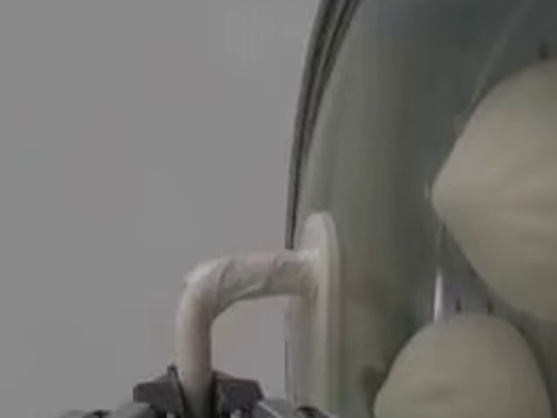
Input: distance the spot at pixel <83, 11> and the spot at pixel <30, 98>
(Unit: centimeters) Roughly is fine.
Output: approx. 8 centimeters
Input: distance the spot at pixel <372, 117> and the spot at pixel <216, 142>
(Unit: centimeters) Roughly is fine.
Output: approx. 26 centimeters
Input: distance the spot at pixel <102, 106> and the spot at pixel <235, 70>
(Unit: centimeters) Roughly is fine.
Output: approx. 11 centimeters
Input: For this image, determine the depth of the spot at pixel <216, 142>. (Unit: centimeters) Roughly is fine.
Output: approx. 56 centimeters
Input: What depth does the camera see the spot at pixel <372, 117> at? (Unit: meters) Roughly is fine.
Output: approx. 0.32 meters
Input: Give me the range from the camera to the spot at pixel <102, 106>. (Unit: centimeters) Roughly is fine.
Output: approx. 54 centimeters
